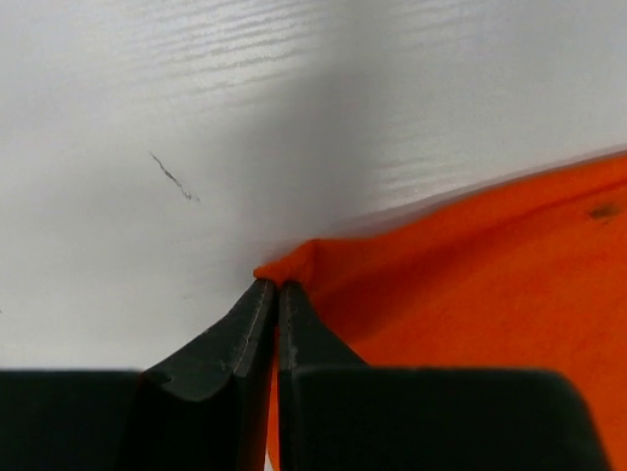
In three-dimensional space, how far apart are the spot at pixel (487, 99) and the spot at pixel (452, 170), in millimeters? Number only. 20
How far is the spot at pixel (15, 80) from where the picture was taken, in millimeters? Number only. 127
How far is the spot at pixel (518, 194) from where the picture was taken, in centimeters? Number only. 13.4
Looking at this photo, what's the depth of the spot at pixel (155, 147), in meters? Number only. 0.134
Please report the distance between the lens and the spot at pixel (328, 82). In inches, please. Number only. 4.9
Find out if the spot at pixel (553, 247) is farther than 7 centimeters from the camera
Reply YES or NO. YES.
